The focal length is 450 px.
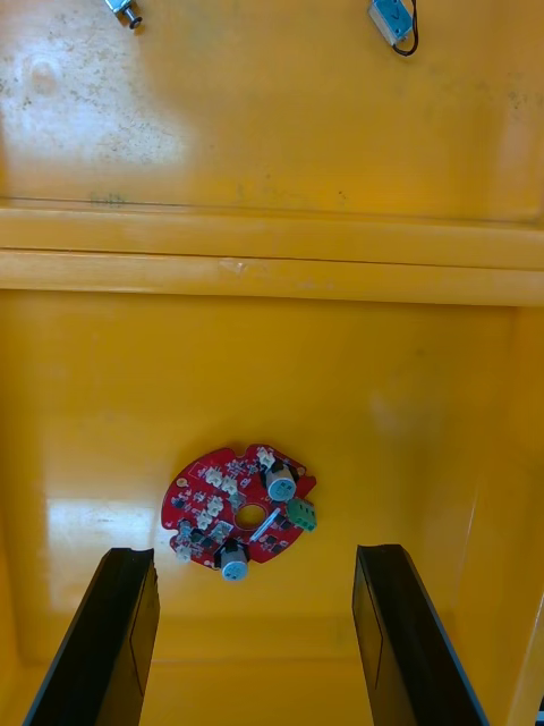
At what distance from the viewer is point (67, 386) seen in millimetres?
251

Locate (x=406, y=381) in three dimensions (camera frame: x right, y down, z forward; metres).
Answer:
(0.084, 0.017, 0.259)

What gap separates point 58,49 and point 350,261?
0.169 m

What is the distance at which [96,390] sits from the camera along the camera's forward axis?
9.94 inches

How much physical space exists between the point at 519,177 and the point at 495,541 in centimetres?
20.9

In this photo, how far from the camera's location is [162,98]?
212mm

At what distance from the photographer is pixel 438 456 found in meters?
0.274

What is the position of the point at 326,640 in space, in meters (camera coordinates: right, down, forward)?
(0.047, 0.204, 0.313)

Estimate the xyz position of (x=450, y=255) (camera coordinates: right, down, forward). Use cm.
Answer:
(7.5, -3.8, 17.5)

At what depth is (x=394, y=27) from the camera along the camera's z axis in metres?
0.199

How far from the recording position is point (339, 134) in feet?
0.721

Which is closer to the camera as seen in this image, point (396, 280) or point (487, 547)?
point (396, 280)

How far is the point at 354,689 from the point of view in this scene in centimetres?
30.8

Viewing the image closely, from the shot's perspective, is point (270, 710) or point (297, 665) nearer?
point (270, 710)

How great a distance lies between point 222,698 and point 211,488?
0.531 ft

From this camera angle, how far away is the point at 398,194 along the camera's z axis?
22.9cm

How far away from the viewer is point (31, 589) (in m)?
0.291

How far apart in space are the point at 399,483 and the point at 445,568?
7.9 cm

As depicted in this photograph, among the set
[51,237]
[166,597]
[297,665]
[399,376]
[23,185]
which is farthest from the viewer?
[297,665]

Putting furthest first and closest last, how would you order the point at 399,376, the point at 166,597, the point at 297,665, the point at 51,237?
1. the point at 297,665
2. the point at 166,597
3. the point at 399,376
4. the point at 51,237

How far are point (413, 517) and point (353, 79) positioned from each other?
0.255m

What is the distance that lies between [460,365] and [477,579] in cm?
14.3

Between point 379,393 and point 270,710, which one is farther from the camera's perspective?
point 270,710
